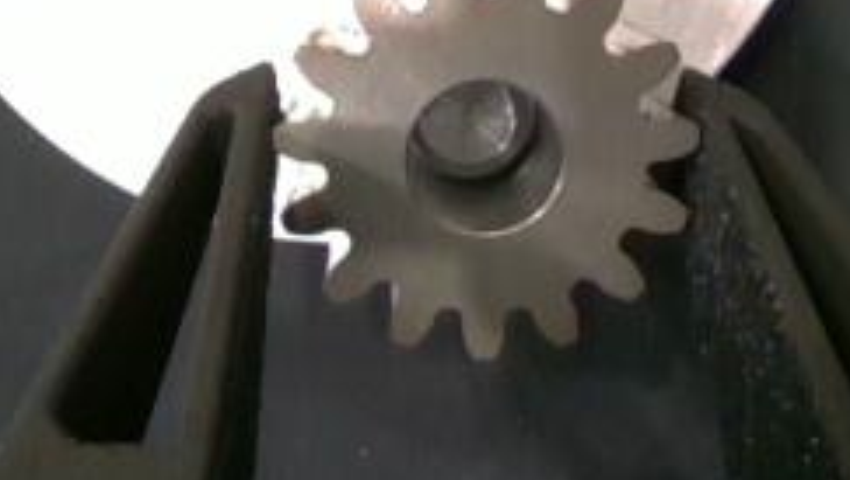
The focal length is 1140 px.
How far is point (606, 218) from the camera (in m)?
0.108
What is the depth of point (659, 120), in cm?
10.7
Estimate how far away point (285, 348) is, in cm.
17.0
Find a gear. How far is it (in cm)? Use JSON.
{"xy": [491, 141], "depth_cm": 12.2}
